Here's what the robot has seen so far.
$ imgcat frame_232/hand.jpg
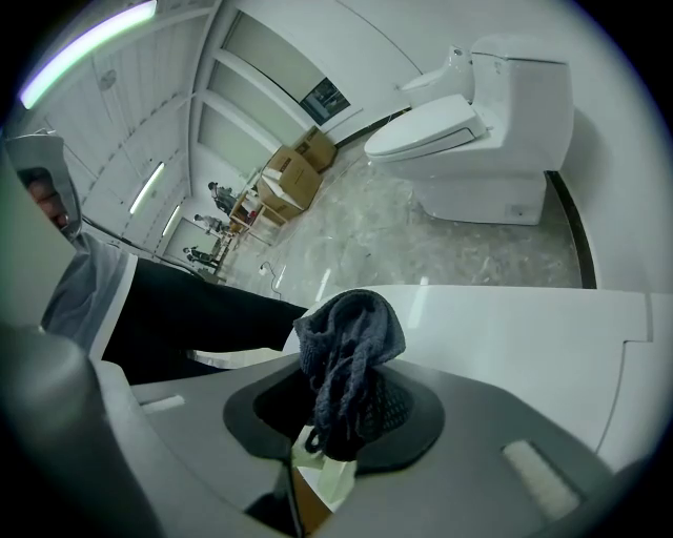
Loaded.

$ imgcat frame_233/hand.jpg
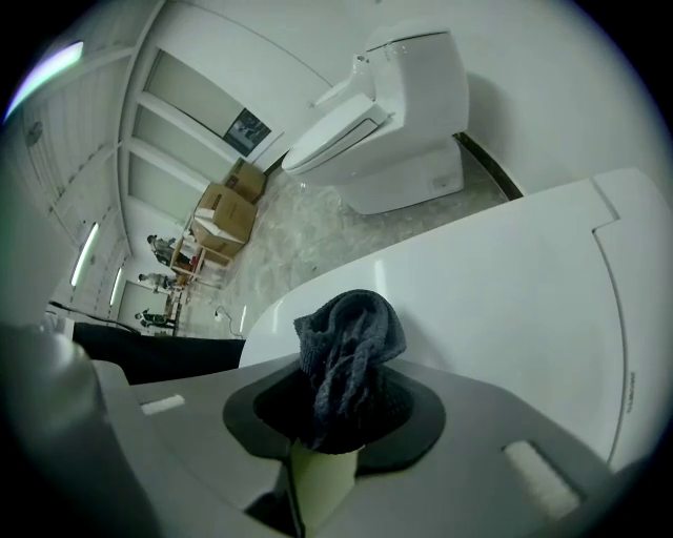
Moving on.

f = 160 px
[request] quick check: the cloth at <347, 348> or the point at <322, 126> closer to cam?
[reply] The cloth at <347, 348>.
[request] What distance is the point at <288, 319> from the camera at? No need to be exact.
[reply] 212 millimeters.
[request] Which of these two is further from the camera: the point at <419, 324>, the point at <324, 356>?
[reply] The point at <419, 324>.
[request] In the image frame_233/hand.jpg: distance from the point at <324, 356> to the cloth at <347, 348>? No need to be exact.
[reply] 14 millimeters.
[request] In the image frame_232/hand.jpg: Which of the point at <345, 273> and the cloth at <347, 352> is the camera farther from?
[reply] The point at <345, 273>.
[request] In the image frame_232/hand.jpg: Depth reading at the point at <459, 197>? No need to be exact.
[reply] 523 millimeters.
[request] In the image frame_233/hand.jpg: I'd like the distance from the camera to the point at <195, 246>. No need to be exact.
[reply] 1539 millimeters.
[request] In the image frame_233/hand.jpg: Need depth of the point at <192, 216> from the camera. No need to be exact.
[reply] 1273 millimeters.
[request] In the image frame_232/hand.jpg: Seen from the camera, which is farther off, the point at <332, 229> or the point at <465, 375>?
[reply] The point at <332, 229>.
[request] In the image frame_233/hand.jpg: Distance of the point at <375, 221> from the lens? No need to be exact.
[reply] 785 millimeters.
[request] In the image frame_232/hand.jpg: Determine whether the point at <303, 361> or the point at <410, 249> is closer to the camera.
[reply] The point at <303, 361>.
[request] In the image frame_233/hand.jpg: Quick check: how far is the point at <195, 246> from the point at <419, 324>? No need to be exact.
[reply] 2317 millimeters.
